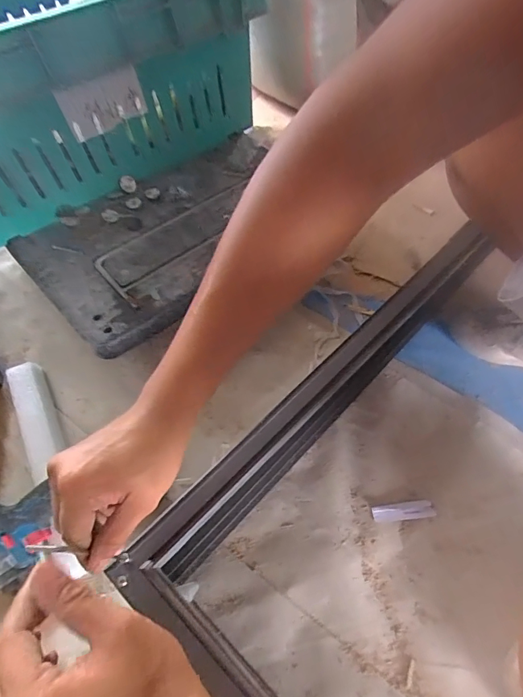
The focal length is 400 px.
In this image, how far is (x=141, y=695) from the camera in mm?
230

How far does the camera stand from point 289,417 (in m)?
0.46

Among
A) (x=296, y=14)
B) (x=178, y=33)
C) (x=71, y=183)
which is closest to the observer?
(x=178, y=33)

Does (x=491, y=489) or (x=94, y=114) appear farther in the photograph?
(x=94, y=114)

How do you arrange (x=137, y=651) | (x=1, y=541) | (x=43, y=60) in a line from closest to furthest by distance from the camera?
(x=137, y=651)
(x=1, y=541)
(x=43, y=60)

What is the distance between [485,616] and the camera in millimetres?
440

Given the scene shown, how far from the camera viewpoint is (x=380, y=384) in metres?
0.64

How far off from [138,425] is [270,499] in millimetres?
292

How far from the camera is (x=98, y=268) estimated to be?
0.64 metres

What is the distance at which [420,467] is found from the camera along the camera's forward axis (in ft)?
1.84

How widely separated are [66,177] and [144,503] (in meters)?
0.54

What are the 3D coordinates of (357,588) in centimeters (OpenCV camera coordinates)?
(12.9, 32.2, 47.7)

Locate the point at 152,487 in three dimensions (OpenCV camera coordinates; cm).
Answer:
(-8.6, 11.9, 33.0)

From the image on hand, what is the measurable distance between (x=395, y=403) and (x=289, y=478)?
212 mm

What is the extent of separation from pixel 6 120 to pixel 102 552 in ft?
1.77

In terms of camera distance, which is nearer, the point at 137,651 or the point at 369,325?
the point at 137,651

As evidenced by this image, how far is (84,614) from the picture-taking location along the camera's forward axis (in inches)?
9.67

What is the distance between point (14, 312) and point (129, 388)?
27.5 cm

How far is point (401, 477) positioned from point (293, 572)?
8.11 inches

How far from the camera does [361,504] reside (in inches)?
21.06

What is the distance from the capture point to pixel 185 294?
1.971 feet

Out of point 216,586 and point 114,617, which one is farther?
point 216,586

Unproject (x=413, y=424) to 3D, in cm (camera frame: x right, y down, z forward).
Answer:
(24.9, 12.9, 59.8)
